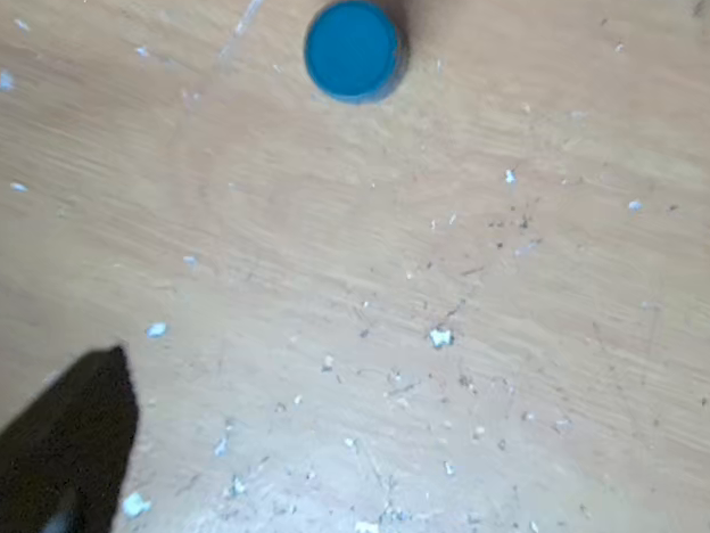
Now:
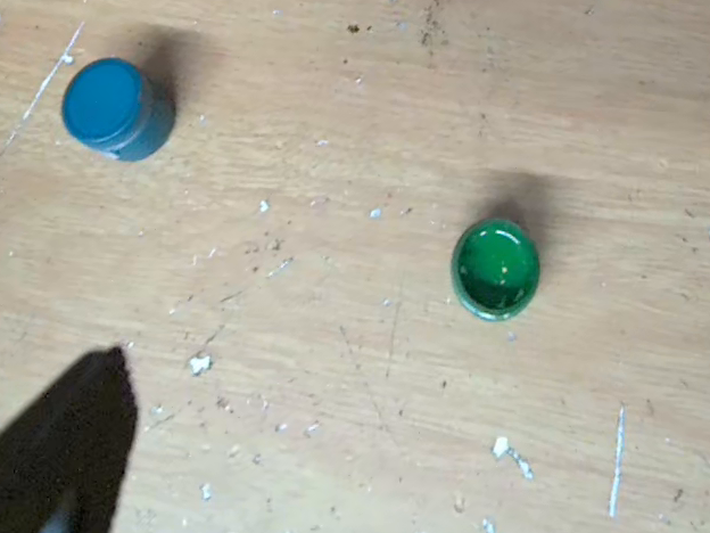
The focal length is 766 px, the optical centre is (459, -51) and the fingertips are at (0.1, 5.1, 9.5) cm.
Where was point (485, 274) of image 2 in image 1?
out of view
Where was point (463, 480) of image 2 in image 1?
out of view
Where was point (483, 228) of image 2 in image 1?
out of view
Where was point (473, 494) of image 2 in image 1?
out of view
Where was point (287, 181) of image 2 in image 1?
[535, 153]
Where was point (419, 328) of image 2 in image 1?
[679, 338]
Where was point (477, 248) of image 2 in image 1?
out of view
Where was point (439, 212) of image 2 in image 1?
[707, 215]
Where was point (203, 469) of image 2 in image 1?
[445, 445]
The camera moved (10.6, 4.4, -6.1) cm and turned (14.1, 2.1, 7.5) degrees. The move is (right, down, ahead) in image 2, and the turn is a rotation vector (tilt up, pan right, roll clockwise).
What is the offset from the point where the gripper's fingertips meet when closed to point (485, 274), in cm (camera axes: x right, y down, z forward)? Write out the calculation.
Match in image 1: out of view, so can't triangulate
Estimated depth ≈ 28.5 cm
Right of the camera ≈ 0.9 cm
Down from the camera ≈ 11.3 cm
Offset = (right, down, depth) − fingertips = (0.9, 11.3, 28.5) − (0.1, 5.1, 9.5) = (0.8, 6.2, 19.0) cm
Between the fingers? no
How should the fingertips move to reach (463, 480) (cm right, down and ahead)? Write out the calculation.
Match in image 1: out of view, so can't triangulate
Estimated depth ≈ 27.7 cm
Right of the camera ≈ 0.1 cm
Down from the camera ≈ 17.9 cm
Offset = (right, down, depth) − fingertips = (0.1, 17.9, 27.7) − (0.1, 5.1, 9.5) = (0.0, 12.8, 18.2) cm
Between the fingers? no
